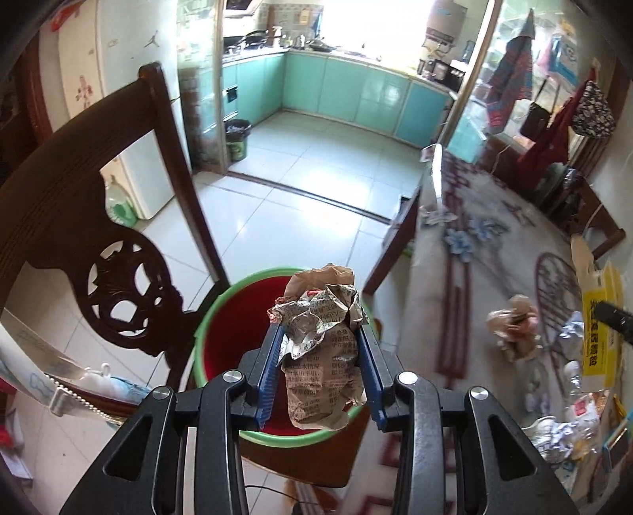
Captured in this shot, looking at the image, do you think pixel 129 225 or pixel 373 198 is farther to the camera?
pixel 373 198

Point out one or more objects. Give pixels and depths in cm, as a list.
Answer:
- crumpled paper wad (323, 356): 10.6 cm

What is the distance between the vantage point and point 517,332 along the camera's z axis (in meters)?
0.216

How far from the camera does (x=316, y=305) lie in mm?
115

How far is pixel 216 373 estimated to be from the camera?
306 millimetres

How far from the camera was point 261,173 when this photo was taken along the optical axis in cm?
160.3

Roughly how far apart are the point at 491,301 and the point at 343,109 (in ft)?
8.478

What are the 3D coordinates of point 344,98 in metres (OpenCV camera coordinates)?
(0.278, -1.763, 2.094)

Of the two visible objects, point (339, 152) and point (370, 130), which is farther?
point (370, 130)

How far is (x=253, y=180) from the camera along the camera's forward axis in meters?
1.549

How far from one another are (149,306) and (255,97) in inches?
87.00

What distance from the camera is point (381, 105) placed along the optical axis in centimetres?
202.3

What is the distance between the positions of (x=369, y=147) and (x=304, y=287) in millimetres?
2289

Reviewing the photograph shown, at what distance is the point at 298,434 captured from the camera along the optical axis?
0.781 feet

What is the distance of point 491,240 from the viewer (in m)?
0.368

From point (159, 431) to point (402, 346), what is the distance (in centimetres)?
26.4

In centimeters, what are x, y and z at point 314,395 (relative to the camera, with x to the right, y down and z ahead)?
(-0.2, 6.2, 10.6)

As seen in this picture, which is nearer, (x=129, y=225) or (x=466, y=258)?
(x=466, y=258)
